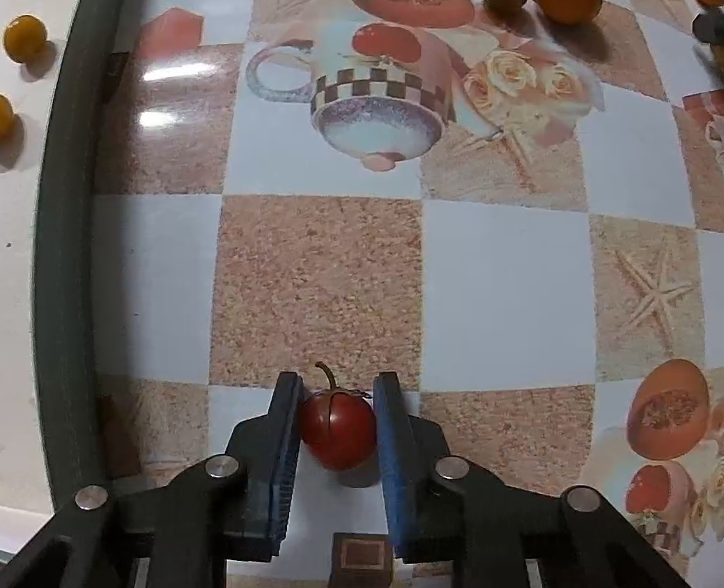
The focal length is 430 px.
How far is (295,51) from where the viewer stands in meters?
0.143

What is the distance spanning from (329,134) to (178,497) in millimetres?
120

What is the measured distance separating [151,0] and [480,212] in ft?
0.553

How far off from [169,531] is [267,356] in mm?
72

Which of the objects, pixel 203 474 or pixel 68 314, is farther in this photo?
pixel 68 314

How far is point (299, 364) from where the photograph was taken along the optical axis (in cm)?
13.1

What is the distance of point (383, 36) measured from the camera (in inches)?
5.80

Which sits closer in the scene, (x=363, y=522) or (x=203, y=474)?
(x=203, y=474)

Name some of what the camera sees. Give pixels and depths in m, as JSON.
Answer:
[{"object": "red cherry tomato", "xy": [339, 430], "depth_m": 0.113}, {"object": "shallow white tray", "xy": [70, 231], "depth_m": 0.113}]

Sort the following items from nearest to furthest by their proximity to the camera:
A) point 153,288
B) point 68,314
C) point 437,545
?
point 437,545 → point 68,314 → point 153,288

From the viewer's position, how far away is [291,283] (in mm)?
133

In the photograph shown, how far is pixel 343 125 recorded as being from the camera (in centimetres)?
14.1

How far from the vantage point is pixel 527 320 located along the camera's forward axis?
138 millimetres

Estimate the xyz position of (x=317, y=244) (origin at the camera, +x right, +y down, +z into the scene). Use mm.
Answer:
(-14, -16, 135)

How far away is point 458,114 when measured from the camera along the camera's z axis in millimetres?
145

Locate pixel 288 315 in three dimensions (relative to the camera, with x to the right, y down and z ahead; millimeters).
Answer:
(-23, 7, 132)

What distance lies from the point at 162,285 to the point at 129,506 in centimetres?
7.8

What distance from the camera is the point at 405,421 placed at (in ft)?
0.324
